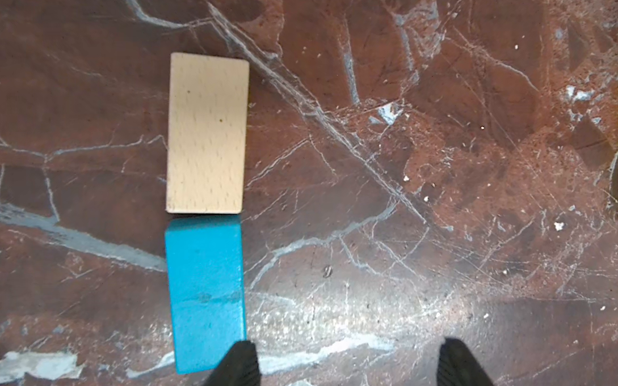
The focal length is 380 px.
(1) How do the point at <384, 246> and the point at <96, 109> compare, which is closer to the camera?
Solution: point at <96, 109>
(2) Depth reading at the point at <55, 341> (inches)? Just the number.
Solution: 7.1
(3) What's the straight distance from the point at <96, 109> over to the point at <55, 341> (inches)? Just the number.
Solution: 3.7
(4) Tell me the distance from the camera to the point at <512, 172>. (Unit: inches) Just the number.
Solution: 7.9
